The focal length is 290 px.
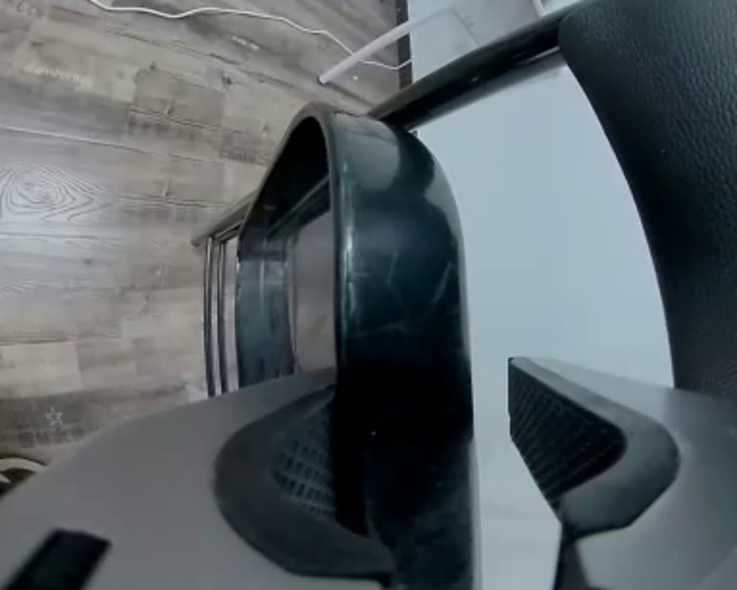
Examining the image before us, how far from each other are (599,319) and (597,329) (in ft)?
0.121

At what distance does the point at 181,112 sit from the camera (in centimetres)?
63.3

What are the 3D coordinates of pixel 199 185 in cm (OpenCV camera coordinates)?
(-44.4, -25.4, 69.5)

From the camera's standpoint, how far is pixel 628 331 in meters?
0.761

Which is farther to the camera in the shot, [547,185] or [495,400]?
[495,400]

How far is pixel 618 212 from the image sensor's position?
0.711m

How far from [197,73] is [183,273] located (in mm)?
532

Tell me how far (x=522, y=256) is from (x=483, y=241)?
0.562 ft

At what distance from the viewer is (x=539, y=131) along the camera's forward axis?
836 millimetres

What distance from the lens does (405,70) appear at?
1.206 m

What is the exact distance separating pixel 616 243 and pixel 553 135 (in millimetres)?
466

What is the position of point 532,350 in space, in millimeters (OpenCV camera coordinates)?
(608, 241, 1020)

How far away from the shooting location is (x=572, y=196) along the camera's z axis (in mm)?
811

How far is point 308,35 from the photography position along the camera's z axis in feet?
2.813

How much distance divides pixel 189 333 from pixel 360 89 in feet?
3.594

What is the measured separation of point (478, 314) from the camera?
1.156 m

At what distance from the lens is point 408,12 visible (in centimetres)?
113.3

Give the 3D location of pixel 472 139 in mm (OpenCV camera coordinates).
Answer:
(415, -644, 1035)

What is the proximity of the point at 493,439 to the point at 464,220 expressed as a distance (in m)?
0.978

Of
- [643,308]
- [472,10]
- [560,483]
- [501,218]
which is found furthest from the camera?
[501,218]

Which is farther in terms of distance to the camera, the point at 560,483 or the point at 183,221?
the point at 183,221

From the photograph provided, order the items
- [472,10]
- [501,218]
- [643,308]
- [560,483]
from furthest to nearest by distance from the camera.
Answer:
[501,218]
[643,308]
[472,10]
[560,483]

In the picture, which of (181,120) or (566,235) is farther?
(566,235)
